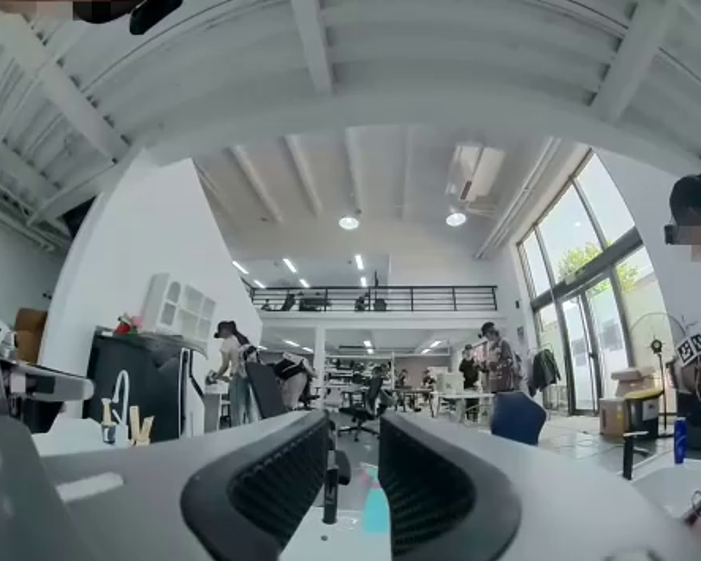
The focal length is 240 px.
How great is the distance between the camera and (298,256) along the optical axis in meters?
7.018

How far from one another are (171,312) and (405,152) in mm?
5069

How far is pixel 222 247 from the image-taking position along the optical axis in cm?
351.8

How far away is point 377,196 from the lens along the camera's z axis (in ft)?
19.870

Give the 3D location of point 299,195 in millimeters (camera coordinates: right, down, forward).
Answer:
(-1365, -2317, 6252)

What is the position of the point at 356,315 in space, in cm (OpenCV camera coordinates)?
(15.4, 85.9, 585.9)

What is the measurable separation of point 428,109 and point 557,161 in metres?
3.945

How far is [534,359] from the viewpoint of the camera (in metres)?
3.783

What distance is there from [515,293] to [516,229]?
146.2 centimetres

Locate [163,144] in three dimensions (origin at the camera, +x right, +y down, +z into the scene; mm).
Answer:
(-1252, -932, 1261)

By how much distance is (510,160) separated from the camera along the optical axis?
4271 mm

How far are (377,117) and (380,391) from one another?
3.280 meters

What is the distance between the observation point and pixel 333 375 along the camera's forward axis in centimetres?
565.9

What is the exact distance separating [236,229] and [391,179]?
506.4 cm

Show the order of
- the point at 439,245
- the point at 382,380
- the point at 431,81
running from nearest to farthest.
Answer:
the point at 431,81 < the point at 382,380 < the point at 439,245

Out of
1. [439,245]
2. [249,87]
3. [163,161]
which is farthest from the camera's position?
[439,245]

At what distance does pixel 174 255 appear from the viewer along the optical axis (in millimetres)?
2540

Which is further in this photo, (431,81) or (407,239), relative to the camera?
(407,239)

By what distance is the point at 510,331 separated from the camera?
5016 mm

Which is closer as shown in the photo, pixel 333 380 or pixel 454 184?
pixel 454 184

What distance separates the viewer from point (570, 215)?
340.8cm

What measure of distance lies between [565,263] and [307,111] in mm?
4950

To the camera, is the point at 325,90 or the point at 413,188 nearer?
the point at 325,90
